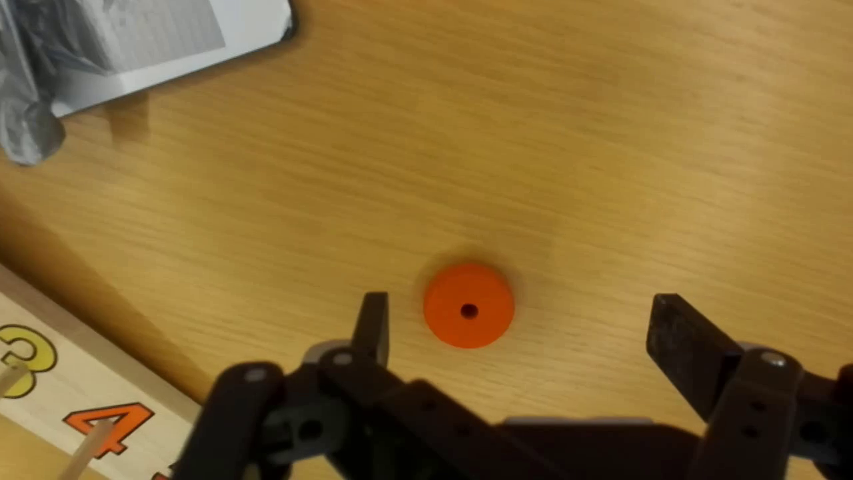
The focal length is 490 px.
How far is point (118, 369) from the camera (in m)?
0.206
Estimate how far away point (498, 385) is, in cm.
22.5
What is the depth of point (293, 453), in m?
0.113
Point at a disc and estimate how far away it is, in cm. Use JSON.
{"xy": [469, 293], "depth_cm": 19.8}
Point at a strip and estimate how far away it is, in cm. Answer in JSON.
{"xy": [73, 374], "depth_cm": 20.3}
